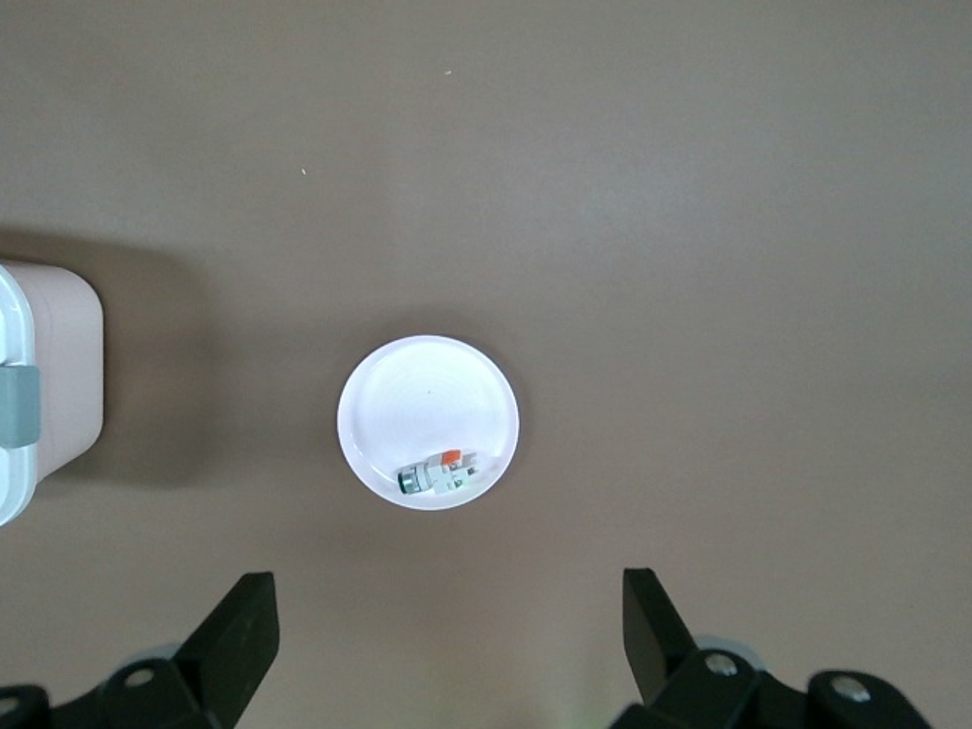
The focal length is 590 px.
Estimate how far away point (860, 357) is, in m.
0.605
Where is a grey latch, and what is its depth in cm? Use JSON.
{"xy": [18, 380], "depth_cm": 45.2}
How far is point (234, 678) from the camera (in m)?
0.125
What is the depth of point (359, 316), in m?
0.599
